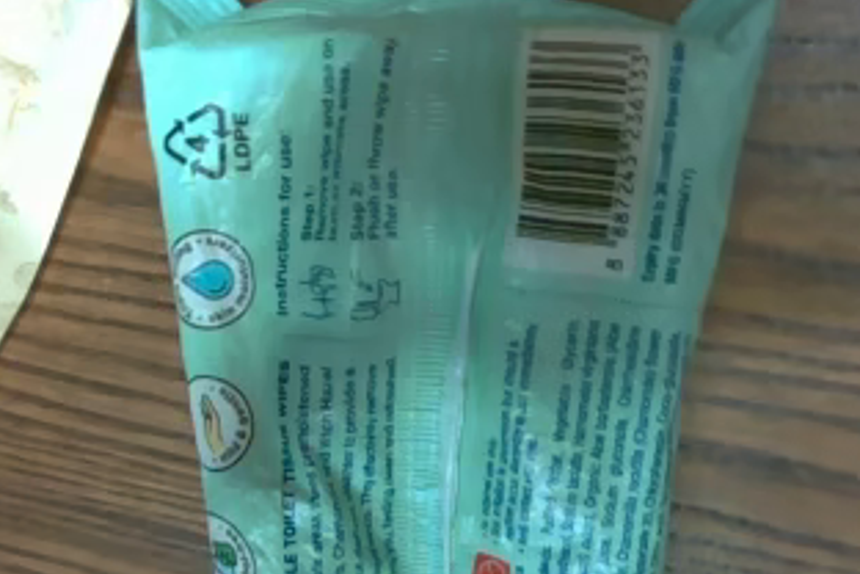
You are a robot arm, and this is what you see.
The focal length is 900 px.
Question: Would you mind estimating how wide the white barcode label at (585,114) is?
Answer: The white barcode label at (585,114): about 1.5 centimeters.

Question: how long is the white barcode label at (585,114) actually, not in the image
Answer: Maybe 2.9 centimeters.

